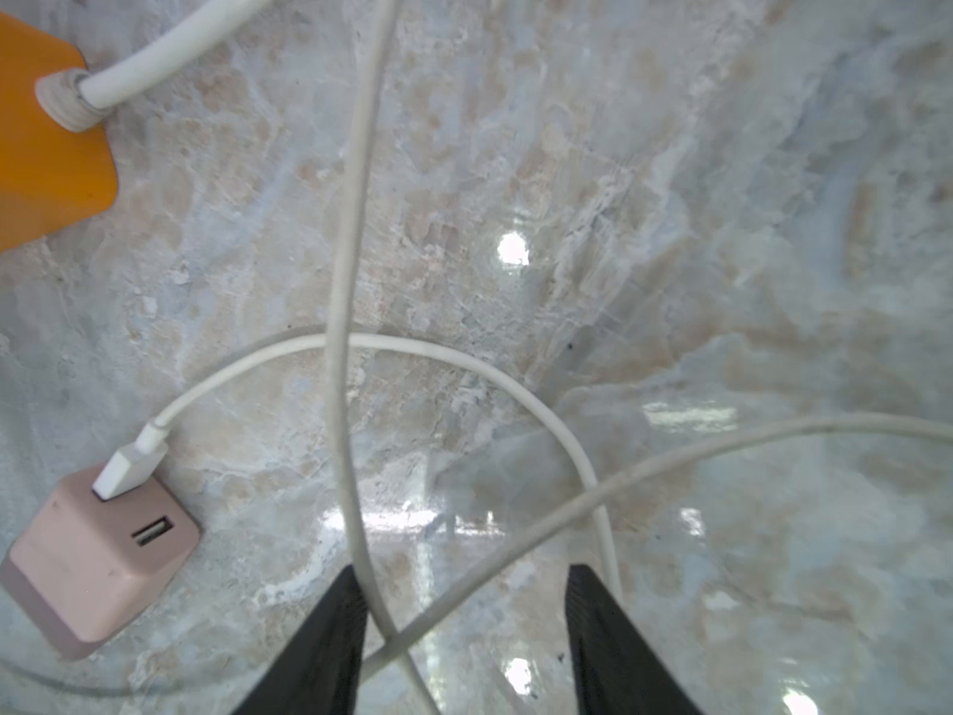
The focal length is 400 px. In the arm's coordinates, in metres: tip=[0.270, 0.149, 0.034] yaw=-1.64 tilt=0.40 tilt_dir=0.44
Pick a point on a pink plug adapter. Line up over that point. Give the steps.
Pink plug adapter: pixel (93, 562)
Where the gripper would land: (491, 528)
Error right in the image ≈ -0.119 m
Error up in the image ≈ -0.010 m
Image right, in the arm's axes = (cos(yaw), sin(yaw)) = (cos(-1.64), sin(-1.64)) = (-0.069, -0.998)
Image up, in the arm's axes = (-sin(yaw), cos(yaw)) = (0.998, -0.069)
Move = error right * image right + error up * image up = -0.119 * (-0.069, -0.998) + (-0.010) * (0.998, -0.069) = (-0.002, 0.119) m
Goal = tip + move = (0.270, 0.149) + (-0.002, 0.119) = (0.268, 0.268) m
Length of the move = sqrt((-0.002)^2 + 0.119^2) = 0.119 m
Lined up before moving (within 0.02 m)? 0.119 >= 0.02, so no
